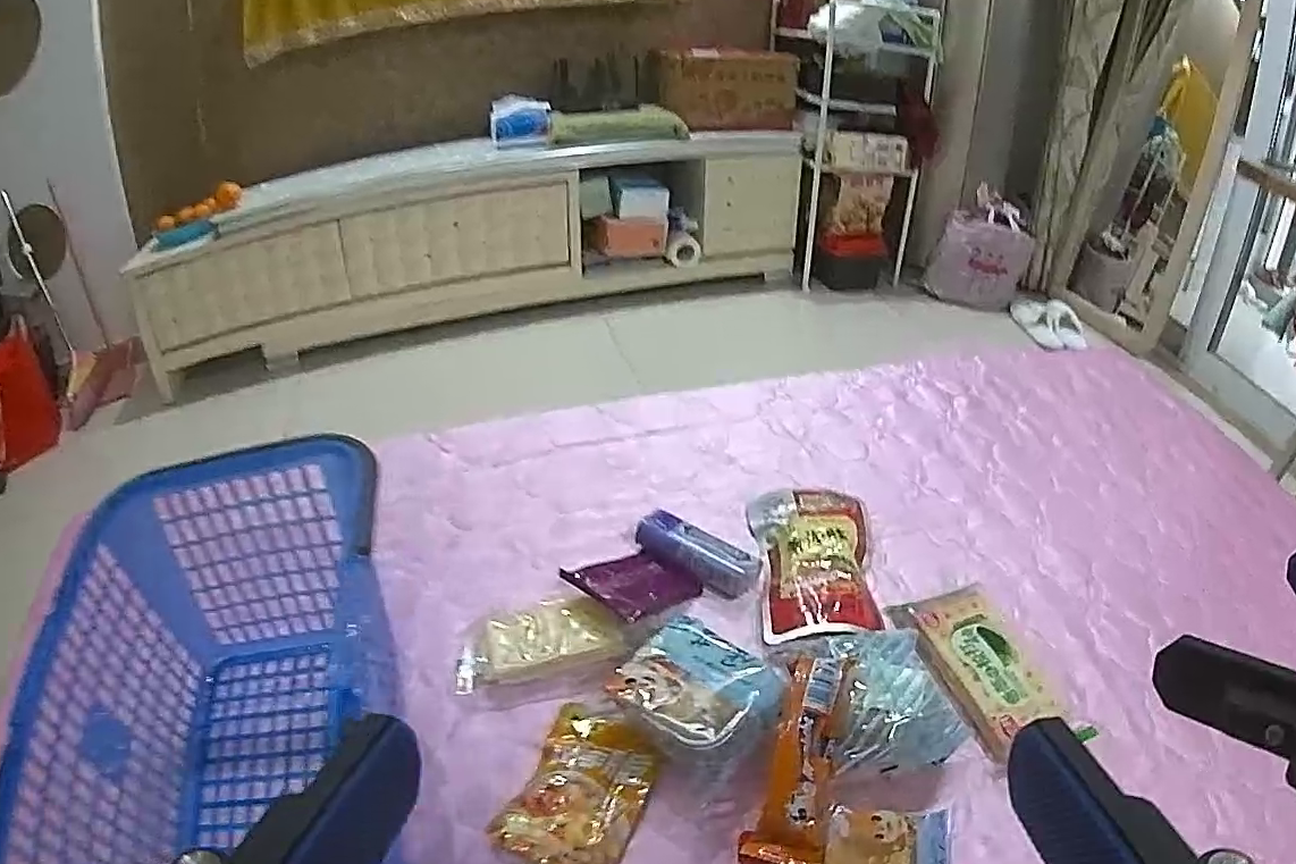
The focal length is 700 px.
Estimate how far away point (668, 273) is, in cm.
171.9
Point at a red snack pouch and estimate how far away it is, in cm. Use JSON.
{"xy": [814, 533], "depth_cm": 44.3}
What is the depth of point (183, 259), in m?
1.179
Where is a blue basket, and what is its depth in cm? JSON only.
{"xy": [216, 630], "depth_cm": 34.8}
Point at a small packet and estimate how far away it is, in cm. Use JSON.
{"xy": [574, 814], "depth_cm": 30.5}
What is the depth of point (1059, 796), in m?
0.088
